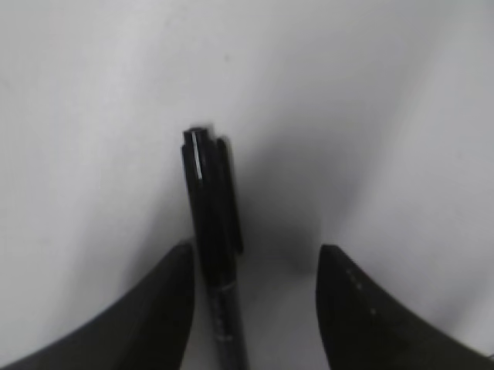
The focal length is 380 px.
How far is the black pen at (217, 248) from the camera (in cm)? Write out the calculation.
True span ~ 1.4 cm
Edges: (198, 252), (241, 245)
Span in the image = sqrt((241 - 198)**2 + (252 - 245)**2) = 44 px
Depth = focal length * true span / span in the image = 380 * 1.4 / 44 = 12.1 cm
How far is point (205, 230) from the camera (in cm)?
11.7
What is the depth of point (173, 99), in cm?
11.3
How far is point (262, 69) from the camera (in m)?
0.113
